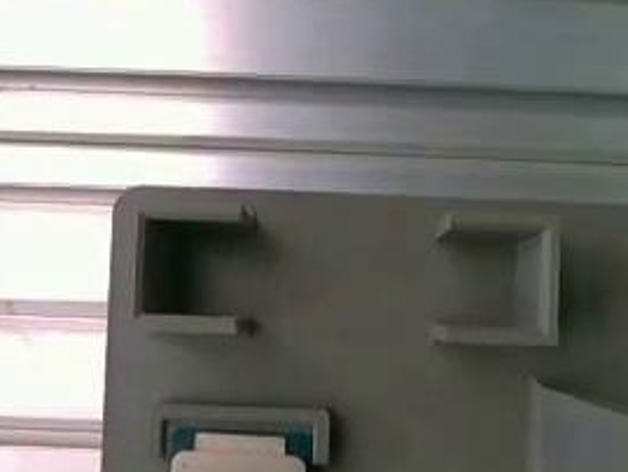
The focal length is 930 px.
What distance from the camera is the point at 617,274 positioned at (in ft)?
1.007

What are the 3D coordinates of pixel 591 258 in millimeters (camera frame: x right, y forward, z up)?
(93, 308, -7)

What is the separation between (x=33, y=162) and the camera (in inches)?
12.70

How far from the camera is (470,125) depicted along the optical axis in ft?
1.046

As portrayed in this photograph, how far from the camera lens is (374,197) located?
0.311 m

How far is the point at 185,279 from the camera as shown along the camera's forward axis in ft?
1.017

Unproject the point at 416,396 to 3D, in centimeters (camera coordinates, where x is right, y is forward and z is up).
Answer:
(3.4, 30.5, -5.3)

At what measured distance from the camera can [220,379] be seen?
0.307 metres

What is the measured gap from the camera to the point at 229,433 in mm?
295

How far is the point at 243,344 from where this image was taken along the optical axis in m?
0.308

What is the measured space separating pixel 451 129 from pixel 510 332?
0.083 meters

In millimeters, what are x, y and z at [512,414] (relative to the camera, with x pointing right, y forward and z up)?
(66, 304, -59)

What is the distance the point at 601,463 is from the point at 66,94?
0.214m

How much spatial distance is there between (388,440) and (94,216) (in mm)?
125

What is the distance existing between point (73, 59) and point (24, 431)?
128 millimetres

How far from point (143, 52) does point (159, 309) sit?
9.3cm

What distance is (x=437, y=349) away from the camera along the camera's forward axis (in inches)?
12.05

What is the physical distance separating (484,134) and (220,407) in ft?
0.419
